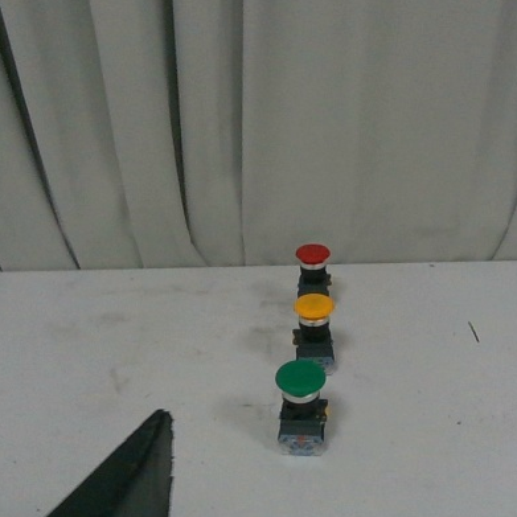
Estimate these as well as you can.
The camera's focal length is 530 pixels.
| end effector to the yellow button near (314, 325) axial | 32.8 cm. |
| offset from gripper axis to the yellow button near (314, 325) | Right by 1.1 cm / down by 19.7 cm. |
